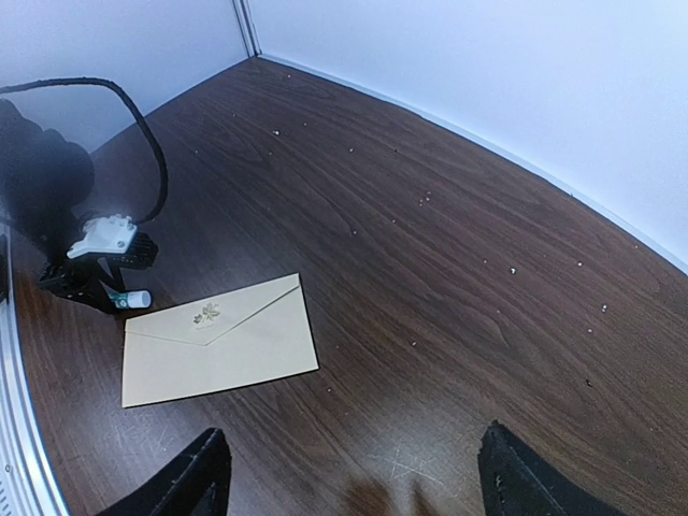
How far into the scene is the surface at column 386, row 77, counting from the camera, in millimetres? About 584 millimetres from the camera.
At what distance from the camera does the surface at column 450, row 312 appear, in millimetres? The surface at column 450, row 312 sits about 345 millimetres away.
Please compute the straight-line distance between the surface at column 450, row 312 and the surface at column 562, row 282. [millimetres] 133 millimetres
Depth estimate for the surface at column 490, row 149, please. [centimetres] Around 48.3 centimetres.
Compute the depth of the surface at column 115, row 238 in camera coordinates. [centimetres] It's 31.2 centimetres away.
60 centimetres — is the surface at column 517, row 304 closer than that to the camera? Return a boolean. True
